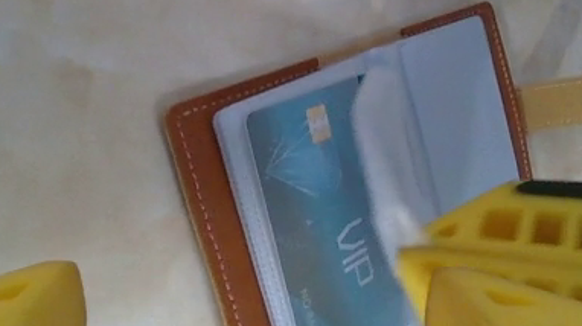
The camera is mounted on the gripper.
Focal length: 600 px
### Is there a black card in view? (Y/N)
N

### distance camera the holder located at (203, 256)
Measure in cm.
17.0 cm

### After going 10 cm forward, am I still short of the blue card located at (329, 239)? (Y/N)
N

